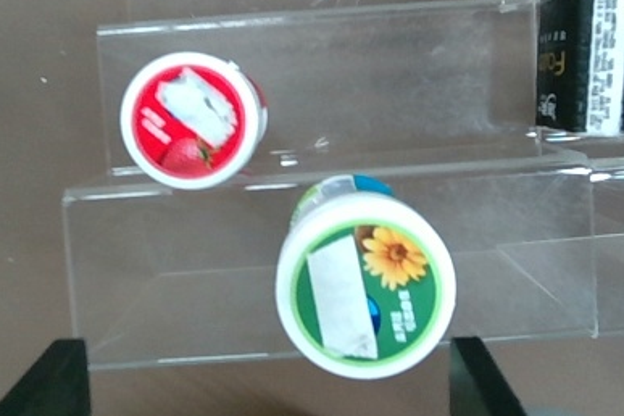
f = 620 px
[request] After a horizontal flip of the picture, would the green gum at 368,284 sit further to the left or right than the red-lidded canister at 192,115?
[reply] Left
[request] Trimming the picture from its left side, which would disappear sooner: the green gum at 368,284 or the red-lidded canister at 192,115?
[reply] The red-lidded canister
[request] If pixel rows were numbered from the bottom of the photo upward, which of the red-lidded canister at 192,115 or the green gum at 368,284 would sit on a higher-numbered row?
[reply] The red-lidded canister
